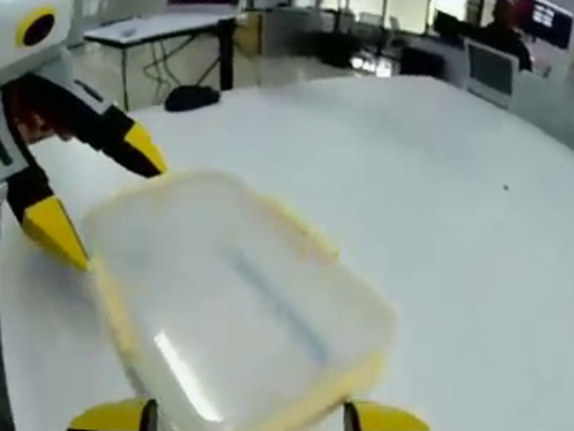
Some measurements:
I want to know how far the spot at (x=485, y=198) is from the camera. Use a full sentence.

From the viewpoint of this photo, the spot at (x=485, y=198) is 38.6cm away.

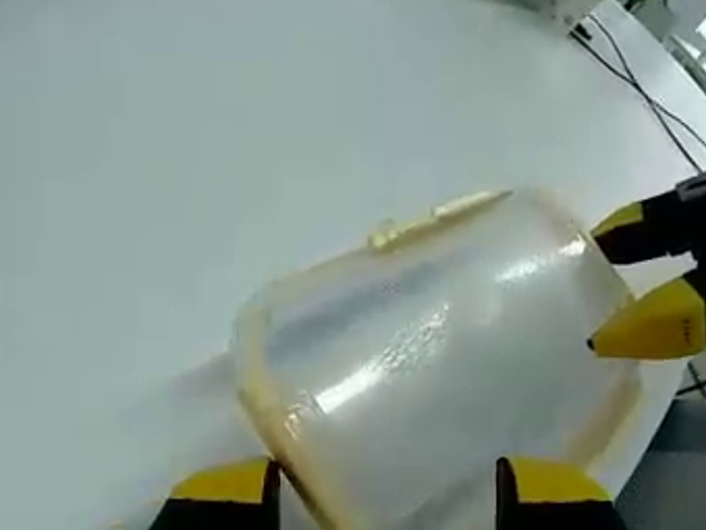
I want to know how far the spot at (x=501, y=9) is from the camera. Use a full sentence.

From the viewpoint of this photo, the spot at (x=501, y=9) is 55.2cm away.

